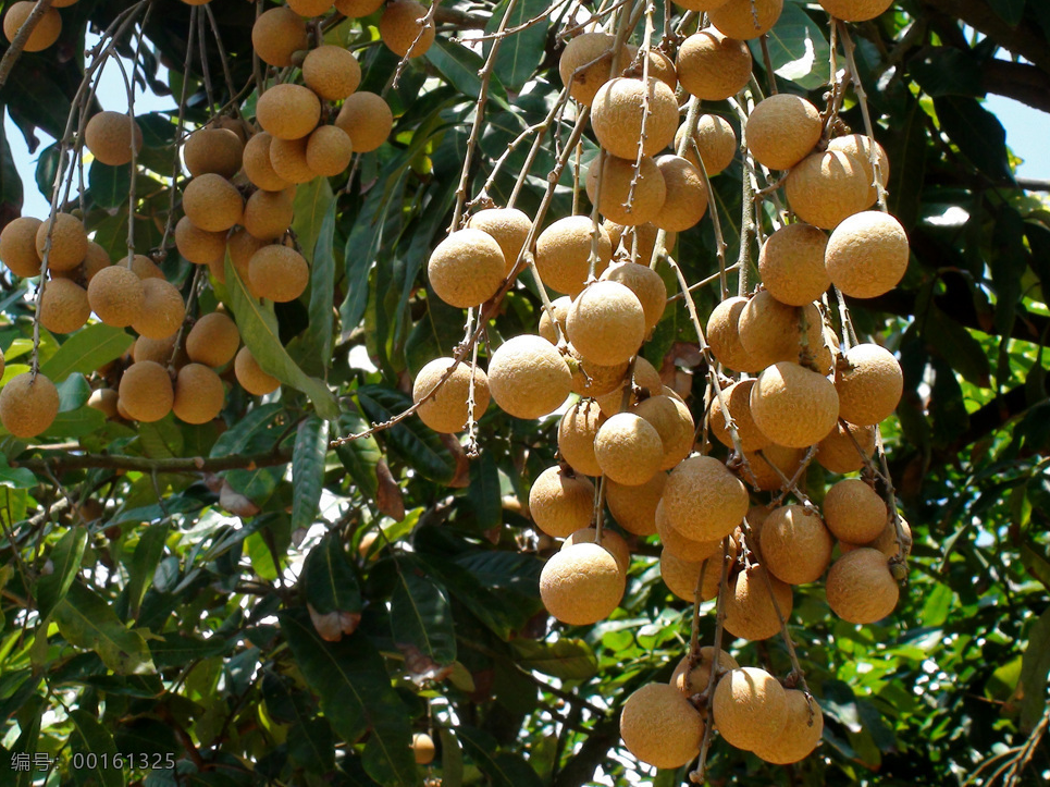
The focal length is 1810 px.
the tan colored fruit at [581, 583] span across: 2.5 cm
the cluster of longan fruit at [739, 334] distance from lens: 52.9 cm
the green leaf at [269, 342] depth from viewpoint: 79.0 cm
